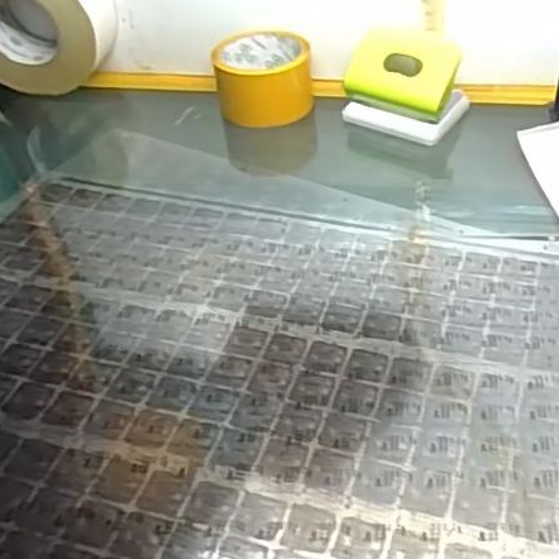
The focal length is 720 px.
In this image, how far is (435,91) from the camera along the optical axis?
0.623 m

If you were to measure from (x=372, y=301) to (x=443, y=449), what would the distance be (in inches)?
5.08

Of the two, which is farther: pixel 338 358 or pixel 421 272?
pixel 421 272

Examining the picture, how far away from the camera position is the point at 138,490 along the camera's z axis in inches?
16.20

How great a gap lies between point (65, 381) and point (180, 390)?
0.073 metres

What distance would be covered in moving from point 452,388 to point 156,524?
0.596ft

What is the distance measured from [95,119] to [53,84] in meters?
0.215

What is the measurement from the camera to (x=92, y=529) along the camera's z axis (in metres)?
0.396

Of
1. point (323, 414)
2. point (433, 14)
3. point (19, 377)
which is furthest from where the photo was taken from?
point (433, 14)

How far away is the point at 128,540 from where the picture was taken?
389mm

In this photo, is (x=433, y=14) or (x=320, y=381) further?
(x=433, y=14)

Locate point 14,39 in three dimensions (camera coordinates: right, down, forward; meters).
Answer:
(-0.265, -0.245, 0.762)

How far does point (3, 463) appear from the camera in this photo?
0.433 m

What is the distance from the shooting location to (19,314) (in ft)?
1.724

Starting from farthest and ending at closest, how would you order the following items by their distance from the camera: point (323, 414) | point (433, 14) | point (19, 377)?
point (433, 14)
point (19, 377)
point (323, 414)

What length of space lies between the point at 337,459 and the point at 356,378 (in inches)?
2.33

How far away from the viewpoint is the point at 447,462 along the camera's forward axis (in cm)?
39.3

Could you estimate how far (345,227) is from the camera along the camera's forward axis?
1.836 feet

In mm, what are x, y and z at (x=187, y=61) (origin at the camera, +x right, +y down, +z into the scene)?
(-97, -239, 792)

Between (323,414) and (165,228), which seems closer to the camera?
(323,414)

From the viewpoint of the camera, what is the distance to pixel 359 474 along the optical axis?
0.396 metres

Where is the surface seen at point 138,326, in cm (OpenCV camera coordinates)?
(-9.2, 3.1, 50.6)

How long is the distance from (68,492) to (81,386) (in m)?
0.076
